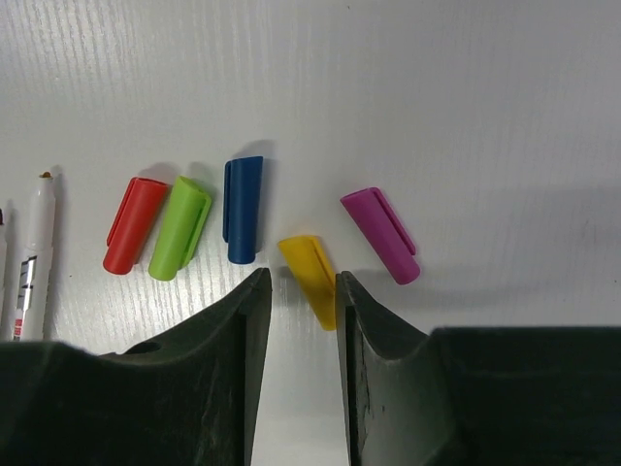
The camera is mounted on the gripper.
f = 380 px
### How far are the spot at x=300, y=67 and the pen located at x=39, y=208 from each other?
Roughly 11.5 cm.

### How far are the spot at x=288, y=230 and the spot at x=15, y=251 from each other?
Roughly 11.5 cm.

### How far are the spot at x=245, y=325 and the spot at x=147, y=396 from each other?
Roughly 5.0 cm.

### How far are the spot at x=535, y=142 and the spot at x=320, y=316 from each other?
Roughly 10.6 cm.

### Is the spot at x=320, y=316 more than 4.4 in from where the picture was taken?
Yes.

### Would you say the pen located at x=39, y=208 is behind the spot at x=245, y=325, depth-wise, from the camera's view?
Yes.

